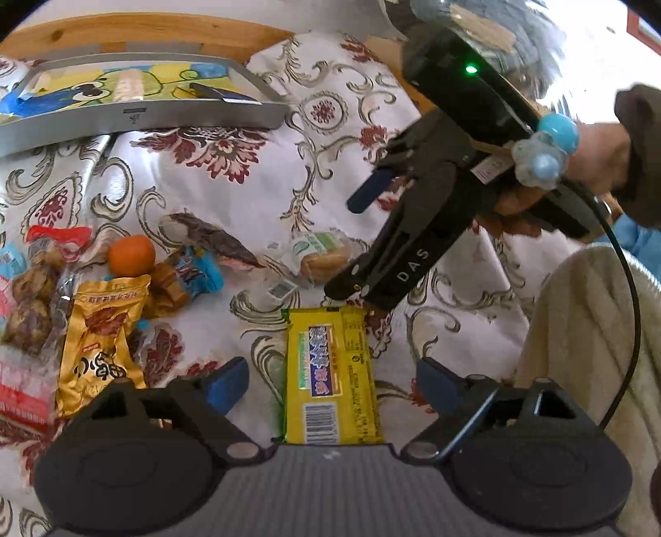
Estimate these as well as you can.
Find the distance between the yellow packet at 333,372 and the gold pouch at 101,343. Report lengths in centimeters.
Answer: Approximately 14.3 centimeters.
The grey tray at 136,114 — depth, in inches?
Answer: Approximately 8.7 inches.
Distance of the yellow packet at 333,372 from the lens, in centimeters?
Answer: Approximately 17.3 centimeters.
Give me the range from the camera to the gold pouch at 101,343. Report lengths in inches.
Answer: Approximately 5.6 inches.
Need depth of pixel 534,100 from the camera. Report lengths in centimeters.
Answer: Approximately 38.6 centimeters.
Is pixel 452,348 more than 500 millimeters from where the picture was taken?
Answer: No.
